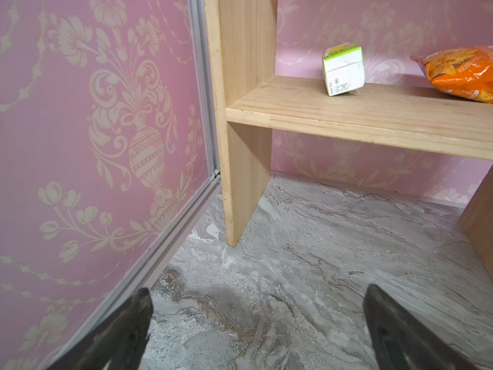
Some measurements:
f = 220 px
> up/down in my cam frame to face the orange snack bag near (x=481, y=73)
Up.
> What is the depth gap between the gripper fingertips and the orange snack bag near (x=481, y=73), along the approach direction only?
7.9 inches.
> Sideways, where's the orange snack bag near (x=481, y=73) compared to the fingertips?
9.8 inches right.
